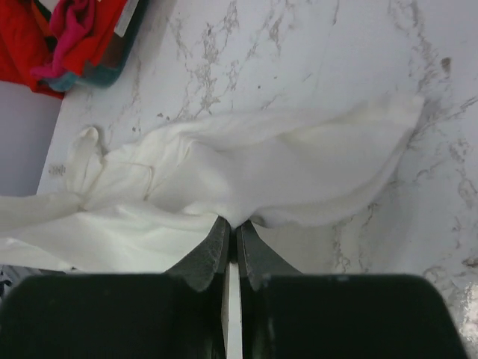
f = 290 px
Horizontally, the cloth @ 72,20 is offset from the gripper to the left.
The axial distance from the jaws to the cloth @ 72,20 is 0.337 meters.
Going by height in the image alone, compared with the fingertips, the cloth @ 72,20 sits higher.
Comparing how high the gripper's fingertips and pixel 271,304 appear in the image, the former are higher.
